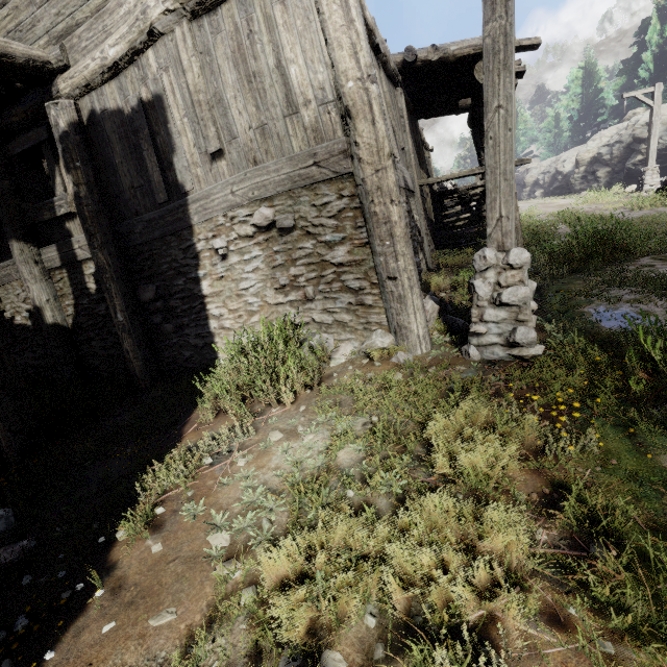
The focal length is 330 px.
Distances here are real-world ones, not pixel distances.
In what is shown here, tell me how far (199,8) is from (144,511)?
19.4 feet

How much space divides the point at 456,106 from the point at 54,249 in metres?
12.3

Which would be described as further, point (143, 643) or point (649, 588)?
point (143, 643)

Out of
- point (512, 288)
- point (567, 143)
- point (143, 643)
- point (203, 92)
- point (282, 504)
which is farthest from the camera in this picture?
point (567, 143)

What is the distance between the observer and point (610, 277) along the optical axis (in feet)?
17.3

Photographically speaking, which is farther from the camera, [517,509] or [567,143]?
[567,143]

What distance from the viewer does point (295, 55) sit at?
4090 mm

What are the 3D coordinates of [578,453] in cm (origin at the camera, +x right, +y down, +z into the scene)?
(175, 86, 238)

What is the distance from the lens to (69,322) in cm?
684

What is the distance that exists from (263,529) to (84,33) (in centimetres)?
741

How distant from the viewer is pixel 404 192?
640cm

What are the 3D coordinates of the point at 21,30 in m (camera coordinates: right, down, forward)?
(-5.20, -5.04, 5.55)

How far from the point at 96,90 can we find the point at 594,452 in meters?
7.95

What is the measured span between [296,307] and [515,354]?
116 inches

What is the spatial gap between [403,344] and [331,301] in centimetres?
118

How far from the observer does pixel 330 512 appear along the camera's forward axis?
2.19 m

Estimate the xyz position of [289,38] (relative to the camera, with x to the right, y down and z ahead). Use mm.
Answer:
(-541, -3610, 4074)

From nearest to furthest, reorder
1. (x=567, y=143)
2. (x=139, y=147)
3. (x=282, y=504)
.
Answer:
(x=282, y=504) < (x=139, y=147) < (x=567, y=143)

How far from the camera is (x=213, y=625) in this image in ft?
6.06

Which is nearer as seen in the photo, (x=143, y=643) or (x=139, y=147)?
(x=143, y=643)

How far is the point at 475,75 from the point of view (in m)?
7.75

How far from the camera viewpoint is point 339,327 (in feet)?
15.8

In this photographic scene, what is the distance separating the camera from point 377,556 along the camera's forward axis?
6.20 ft
